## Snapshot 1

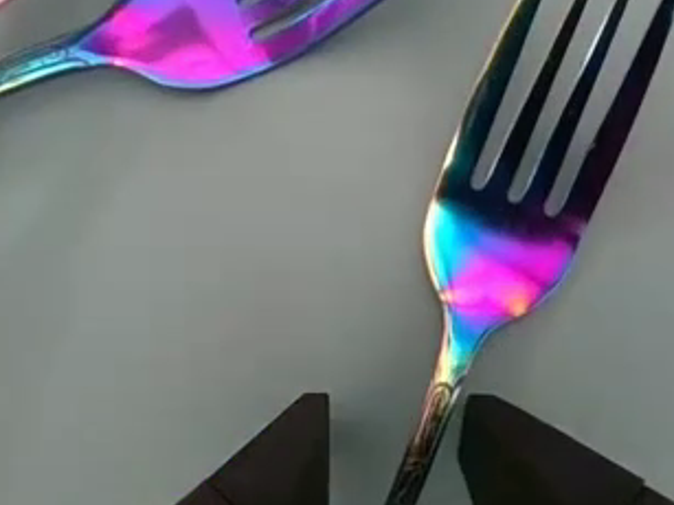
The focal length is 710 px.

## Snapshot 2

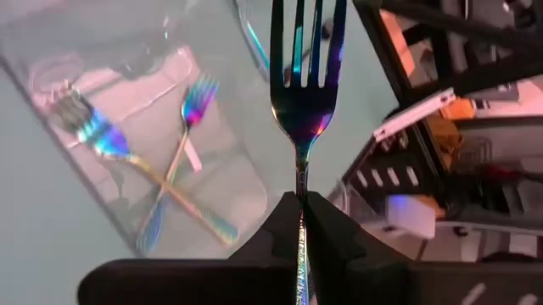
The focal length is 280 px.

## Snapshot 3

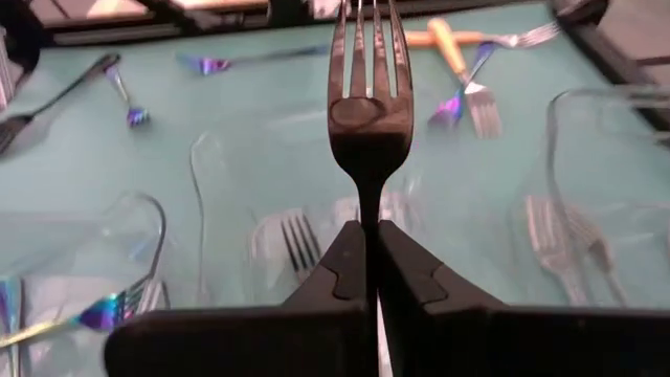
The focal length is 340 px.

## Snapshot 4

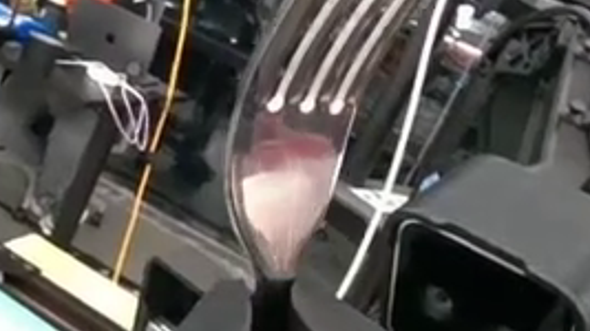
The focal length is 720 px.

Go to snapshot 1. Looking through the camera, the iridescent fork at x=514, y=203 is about 111 millimeters away.
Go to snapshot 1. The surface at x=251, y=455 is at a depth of 79 millimeters.
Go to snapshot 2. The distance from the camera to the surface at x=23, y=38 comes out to 215 millimeters.
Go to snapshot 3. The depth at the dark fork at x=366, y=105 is 101 millimeters.
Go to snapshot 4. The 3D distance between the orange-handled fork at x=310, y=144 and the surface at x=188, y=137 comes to 3699 millimeters.
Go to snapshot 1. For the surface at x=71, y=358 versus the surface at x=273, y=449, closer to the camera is the surface at x=273, y=449.
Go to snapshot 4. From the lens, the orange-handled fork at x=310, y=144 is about 111 millimeters away.
